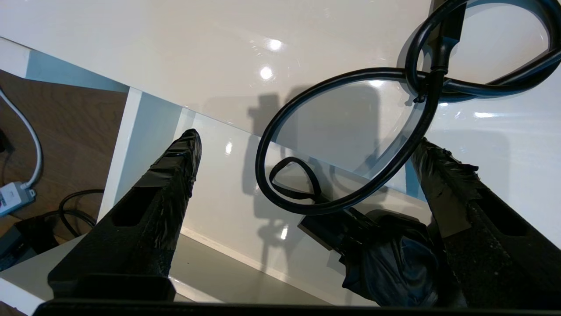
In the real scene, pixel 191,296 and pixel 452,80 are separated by 9 inches, point to point.
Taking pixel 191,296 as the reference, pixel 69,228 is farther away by 19 inches.
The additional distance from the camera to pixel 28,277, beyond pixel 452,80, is 3 inches.
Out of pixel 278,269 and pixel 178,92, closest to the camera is pixel 178,92.
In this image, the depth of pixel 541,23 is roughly 5 inches.
